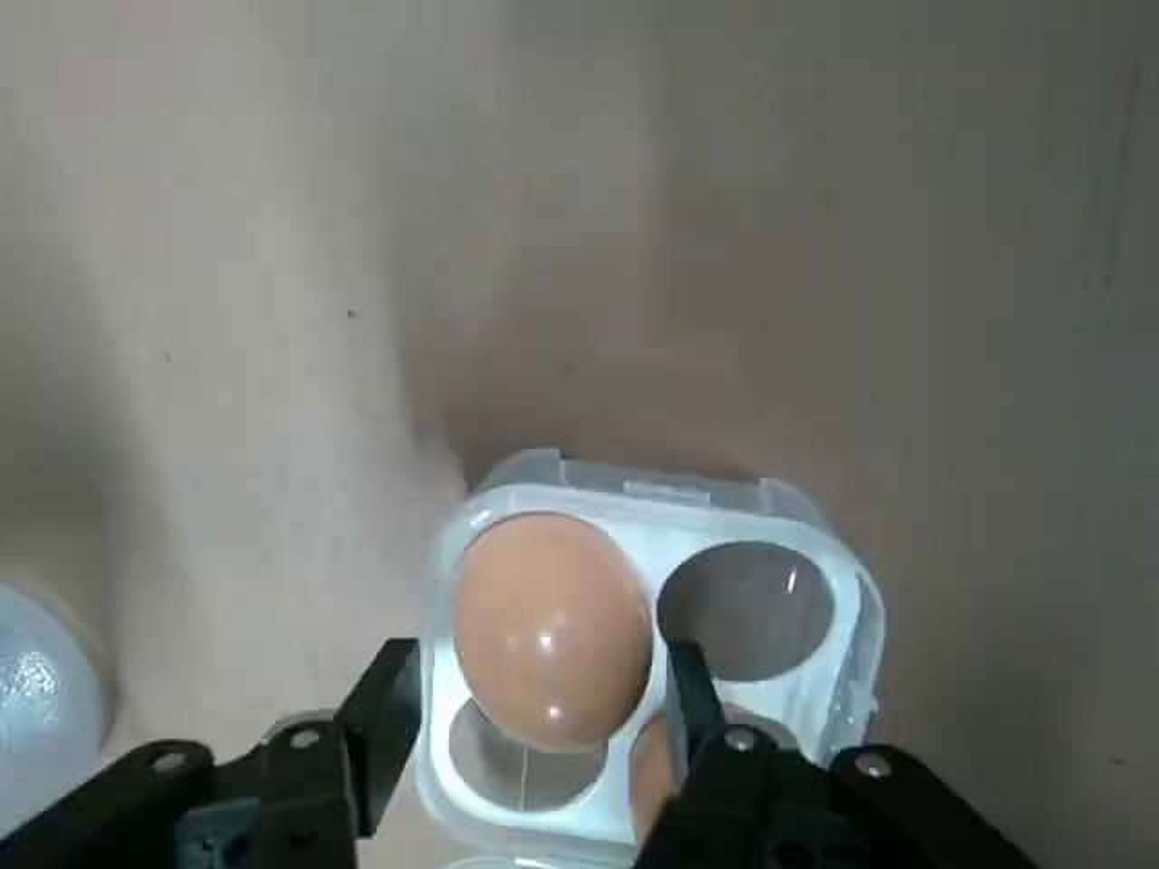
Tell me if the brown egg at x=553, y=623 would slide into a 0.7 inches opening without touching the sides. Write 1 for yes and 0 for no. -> 0
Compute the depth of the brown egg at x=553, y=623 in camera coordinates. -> Approximately 5.5 inches.
